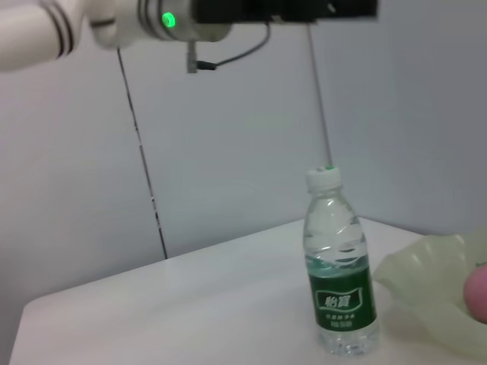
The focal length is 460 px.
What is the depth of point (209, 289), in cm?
66.9
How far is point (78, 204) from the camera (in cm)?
79.8
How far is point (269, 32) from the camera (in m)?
0.869
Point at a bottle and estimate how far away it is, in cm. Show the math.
Location: (341, 281)
Edge pixels: (306, 264), (368, 254)
Size in pixels = sqrt((368 - 306)**2 + (264 - 254)**2) = 63 px
Physical size ~ 5.9 cm
Depth = focal length * physical size / size in pixels = 460 * 5.9 / 63 = 43.1 cm
